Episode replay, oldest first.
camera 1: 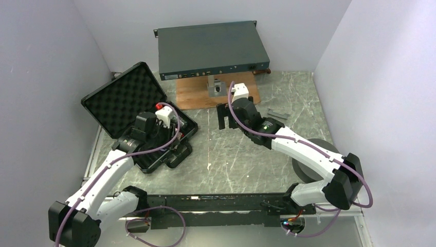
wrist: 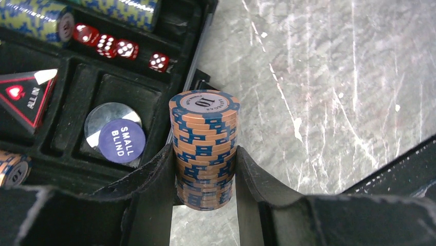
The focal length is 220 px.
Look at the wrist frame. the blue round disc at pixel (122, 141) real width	5 centimeters
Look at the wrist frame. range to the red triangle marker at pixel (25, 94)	22 centimeters
